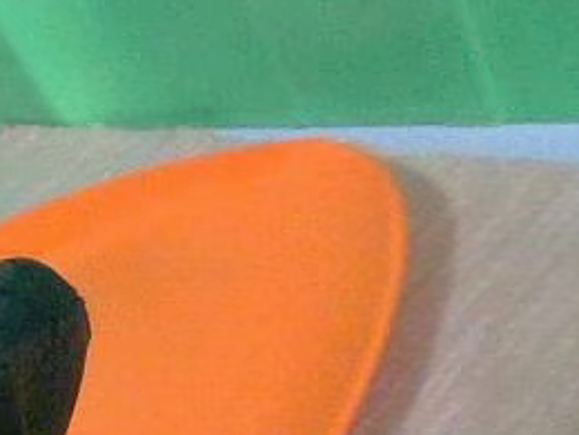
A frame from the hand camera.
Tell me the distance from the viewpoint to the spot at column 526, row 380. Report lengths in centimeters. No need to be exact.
Roughly 19 centimeters from the viewpoint.
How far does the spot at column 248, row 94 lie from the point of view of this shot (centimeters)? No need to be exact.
Around 35 centimeters.
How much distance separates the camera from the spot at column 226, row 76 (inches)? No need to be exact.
I'd estimate 14 inches.
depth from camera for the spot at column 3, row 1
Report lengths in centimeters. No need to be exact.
About 41 centimeters from the camera.
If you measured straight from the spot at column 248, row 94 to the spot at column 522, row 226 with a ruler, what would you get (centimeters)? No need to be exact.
The distance is about 15 centimeters.
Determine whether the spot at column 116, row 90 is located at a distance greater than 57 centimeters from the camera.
Nope.
